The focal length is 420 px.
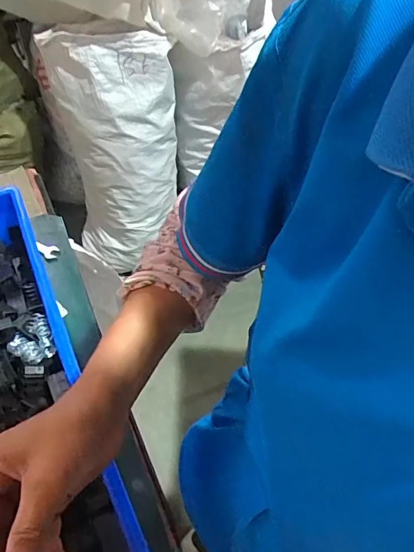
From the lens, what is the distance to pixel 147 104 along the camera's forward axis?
1.193m

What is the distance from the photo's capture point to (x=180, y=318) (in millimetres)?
363

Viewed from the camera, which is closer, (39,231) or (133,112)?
(39,231)

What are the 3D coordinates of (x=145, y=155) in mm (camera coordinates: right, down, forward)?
(-193, -378, 1313)

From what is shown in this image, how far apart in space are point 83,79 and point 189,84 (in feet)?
1.346

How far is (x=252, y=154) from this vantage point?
245 mm

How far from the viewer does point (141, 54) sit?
106.1cm

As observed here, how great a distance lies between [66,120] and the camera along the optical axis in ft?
3.677

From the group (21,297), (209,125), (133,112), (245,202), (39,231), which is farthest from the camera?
(209,125)

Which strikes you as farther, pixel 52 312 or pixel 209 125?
pixel 209 125

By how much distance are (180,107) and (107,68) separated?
0.382m

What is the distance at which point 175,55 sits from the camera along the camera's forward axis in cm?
117.8

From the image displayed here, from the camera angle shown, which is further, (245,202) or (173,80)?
(173,80)

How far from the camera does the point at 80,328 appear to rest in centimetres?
59.6

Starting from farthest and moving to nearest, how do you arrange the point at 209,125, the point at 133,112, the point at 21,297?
the point at 209,125 → the point at 133,112 → the point at 21,297

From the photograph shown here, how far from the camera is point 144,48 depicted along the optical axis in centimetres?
105.0

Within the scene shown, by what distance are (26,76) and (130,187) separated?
0.409 meters

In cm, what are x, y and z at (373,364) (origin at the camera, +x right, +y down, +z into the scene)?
(7.4, 3.9, 18.6)

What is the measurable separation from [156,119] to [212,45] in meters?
0.257

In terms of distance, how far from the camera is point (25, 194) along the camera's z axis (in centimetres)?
77.8

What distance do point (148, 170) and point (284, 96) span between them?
3.962 feet

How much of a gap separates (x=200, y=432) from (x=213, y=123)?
1.269 m

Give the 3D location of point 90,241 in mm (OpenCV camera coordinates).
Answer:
(-415, -124, 1496)
